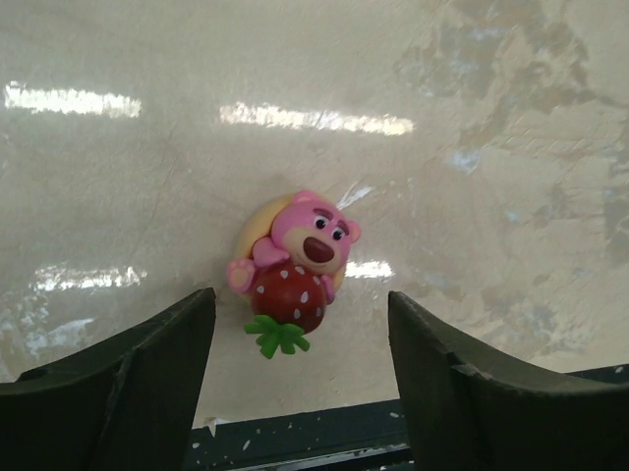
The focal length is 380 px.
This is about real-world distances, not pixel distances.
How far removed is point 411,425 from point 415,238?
4.63 inches

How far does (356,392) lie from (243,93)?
169mm

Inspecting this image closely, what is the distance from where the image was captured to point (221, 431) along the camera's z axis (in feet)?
0.656

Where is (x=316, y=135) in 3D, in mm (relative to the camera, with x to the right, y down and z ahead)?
(-2, -51, 189)

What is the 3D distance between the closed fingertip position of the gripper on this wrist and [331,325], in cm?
6.4

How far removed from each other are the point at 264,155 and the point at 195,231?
0.049m

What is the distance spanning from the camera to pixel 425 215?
0.695 feet

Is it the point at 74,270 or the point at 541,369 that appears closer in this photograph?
the point at 541,369

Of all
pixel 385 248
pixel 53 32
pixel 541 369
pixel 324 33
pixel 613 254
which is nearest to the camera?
pixel 541 369

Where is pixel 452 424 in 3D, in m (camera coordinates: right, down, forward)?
(0.027, 0.038, 0.078)

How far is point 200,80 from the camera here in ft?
0.561

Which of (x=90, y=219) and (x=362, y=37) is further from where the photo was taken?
(x=362, y=37)

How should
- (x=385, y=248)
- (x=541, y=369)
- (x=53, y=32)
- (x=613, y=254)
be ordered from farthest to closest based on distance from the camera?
(x=613, y=254) → (x=385, y=248) → (x=53, y=32) → (x=541, y=369)

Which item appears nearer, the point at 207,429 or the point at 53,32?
the point at 53,32

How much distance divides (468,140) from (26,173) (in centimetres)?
21.4

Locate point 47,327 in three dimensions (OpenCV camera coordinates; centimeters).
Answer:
(-12.2, 4.0, 16.9)

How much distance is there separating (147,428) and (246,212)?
111 millimetres

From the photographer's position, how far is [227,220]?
0.184 m

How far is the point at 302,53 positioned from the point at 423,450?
16.9cm

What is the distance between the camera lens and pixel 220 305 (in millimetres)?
189

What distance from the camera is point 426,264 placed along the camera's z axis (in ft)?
0.712

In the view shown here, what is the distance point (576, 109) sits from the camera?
22.9 cm

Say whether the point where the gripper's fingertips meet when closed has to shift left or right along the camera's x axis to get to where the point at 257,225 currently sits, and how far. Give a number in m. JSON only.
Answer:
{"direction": "left", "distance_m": 0.020}

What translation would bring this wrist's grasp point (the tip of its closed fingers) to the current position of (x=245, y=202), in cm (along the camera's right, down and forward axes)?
(-2.8, -4.2, 3.6)

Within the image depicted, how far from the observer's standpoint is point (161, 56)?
16.5 cm

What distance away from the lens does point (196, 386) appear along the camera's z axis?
0.125 meters

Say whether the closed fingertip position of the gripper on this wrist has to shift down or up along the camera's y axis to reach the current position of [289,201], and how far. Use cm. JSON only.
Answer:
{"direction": "up", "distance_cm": 4.1}
